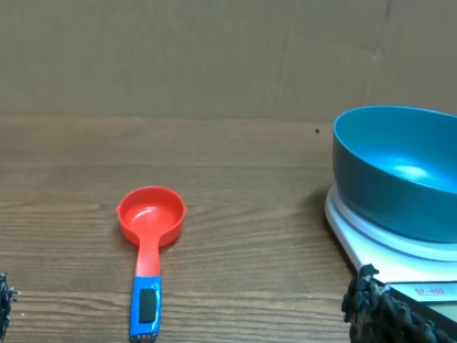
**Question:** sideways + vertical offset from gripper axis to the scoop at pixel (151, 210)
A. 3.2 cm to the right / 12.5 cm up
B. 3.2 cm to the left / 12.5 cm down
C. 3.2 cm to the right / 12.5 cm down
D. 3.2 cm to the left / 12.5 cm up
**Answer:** B

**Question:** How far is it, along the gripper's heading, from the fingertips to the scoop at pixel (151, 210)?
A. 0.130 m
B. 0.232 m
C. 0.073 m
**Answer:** B

